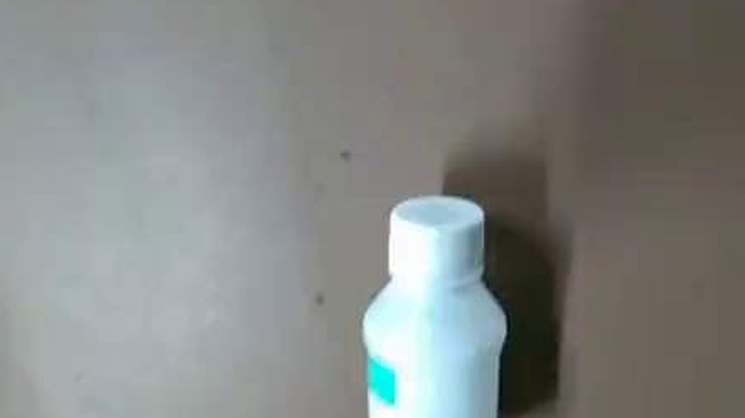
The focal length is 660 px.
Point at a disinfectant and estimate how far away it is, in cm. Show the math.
Position in the image: (435, 398)
Opposite edges: (368, 356), (499, 356)
Apparent span = 499 - 368 = 131 px
Actual span ~ 4.1 cm
Depth = focal length * actual span / apparent span = 660 * 4.1 / 131 = 20.7 cm
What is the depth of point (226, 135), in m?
0.22
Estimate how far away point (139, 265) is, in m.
0.24
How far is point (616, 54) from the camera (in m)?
0.19
